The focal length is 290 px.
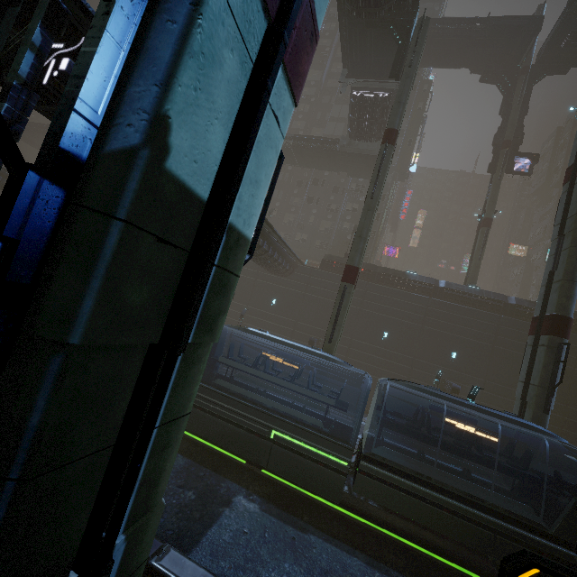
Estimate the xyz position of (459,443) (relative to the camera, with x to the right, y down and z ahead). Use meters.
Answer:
(6.46, 5.85, 10.91)

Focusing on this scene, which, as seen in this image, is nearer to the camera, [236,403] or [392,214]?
[236,403]

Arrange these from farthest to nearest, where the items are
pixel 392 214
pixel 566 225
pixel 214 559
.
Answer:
pixel 392 214 → pixel 566 225 → pixel 214 559

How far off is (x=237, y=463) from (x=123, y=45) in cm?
1509

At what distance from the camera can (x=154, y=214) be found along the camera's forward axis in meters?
2.23

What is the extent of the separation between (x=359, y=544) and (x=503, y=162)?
3647 centimetres

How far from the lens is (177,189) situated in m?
2.38

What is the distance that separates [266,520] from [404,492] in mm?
5153

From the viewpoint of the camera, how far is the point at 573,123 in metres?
56.2

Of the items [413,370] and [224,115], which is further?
[413,370]

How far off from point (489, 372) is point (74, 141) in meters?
31.8

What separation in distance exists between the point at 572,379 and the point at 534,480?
68.9ft

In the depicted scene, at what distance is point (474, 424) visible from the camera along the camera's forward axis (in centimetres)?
1238

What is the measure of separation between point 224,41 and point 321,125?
5082 centimetres

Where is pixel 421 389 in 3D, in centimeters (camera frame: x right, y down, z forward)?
(550, 416, 1194)

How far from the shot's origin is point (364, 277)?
30297mm

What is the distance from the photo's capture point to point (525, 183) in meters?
70.3

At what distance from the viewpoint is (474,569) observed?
10.8 meters

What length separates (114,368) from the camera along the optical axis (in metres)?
2.32

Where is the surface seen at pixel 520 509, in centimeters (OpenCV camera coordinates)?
(765, 729, 951)

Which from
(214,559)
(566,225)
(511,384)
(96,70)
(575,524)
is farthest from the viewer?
(511,384)

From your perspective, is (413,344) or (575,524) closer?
(575,524)

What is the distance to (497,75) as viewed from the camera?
3306 centimetres
